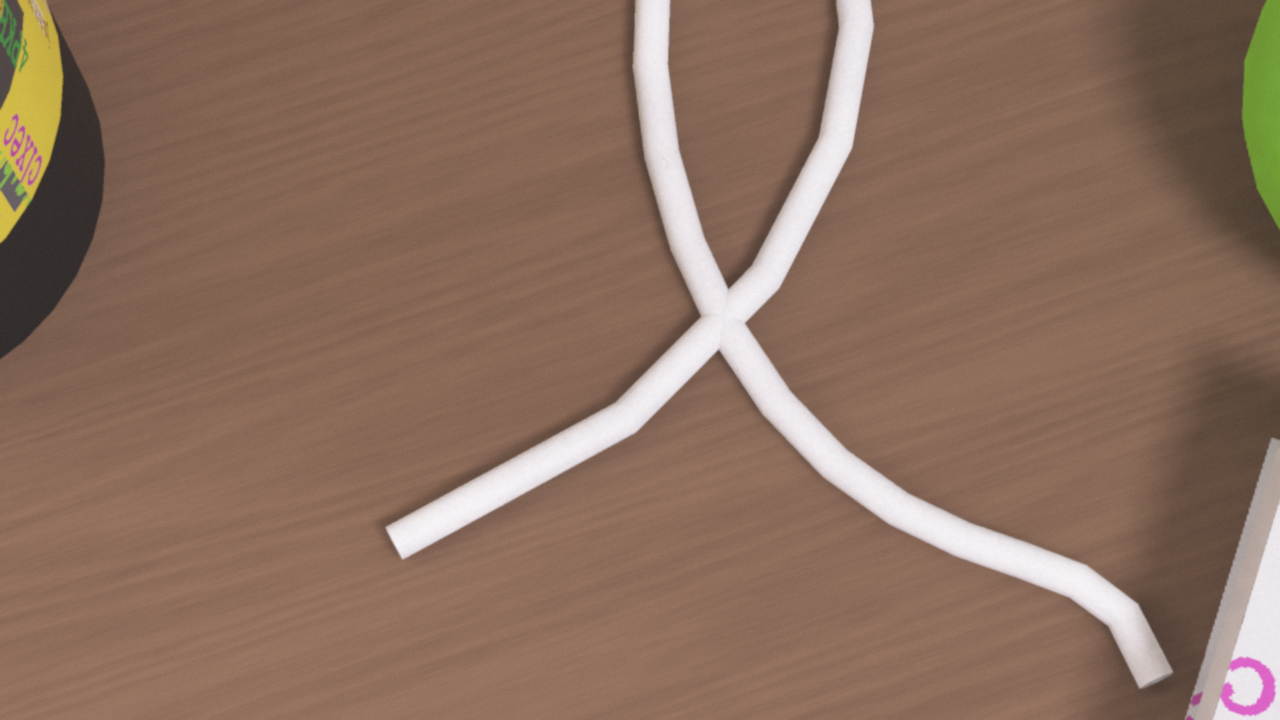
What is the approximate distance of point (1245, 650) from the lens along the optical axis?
0.452 metres

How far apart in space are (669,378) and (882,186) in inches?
2.20

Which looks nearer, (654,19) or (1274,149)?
(1274,149)

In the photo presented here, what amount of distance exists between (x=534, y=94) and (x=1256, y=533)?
0.154 meters

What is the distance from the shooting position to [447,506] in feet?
1.596

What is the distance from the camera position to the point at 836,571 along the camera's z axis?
49.0 centimetres

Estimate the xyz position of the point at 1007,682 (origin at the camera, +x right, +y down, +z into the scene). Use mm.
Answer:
(64, 56, 484)

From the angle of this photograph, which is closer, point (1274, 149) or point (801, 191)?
point (1274, 149)

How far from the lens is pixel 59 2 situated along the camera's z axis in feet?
1.712

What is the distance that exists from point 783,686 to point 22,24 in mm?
171

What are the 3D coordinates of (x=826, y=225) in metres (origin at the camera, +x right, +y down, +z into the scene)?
(0.034, -0.025, 0.509)

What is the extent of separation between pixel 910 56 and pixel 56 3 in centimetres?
16.1

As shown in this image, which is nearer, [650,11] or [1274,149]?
[1274,149]

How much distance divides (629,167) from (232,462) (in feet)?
0.298

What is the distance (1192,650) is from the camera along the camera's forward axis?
0.486 meters

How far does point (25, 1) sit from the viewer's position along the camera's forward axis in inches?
17.54

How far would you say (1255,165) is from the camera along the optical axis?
0.477 m

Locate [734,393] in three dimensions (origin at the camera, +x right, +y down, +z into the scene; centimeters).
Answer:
(1.7, 0.6, 49.9)

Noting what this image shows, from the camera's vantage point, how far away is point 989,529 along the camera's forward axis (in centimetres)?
48.8

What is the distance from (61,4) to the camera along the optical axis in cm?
52.2

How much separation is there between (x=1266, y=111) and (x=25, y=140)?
0.207 meters
